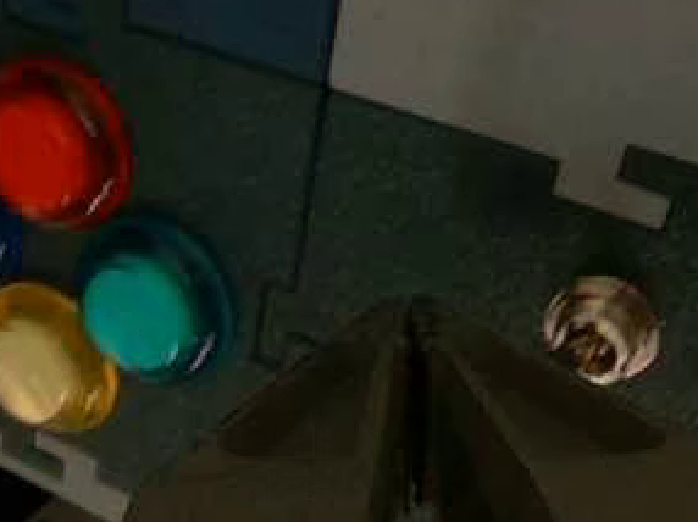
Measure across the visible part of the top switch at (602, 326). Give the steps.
True span ≈ 1.7 cm
Edges: (561, 285), (645, 369)
Span in the image = sqrt((645 - 561)^2 + (369 - 285)^2) = 119 px
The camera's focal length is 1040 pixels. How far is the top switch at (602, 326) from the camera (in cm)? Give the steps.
Depth = focal length * true span / span in the image = 1040 * 1.7 / 119 = 14.9 cm
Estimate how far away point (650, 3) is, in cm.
13.6
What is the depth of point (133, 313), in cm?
18.3
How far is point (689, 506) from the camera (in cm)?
7.8
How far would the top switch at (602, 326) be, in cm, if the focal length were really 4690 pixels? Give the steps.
Depth = focal length * true span / span in the image = 4690 * 1.7 / 119 = 67.0 cm
